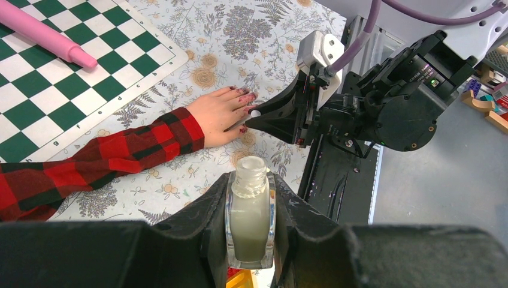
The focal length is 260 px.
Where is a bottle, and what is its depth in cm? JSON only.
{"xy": [250, 231], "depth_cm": 10.6}
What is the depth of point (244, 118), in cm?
46.2
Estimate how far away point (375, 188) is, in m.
0.490
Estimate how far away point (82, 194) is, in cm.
35.2
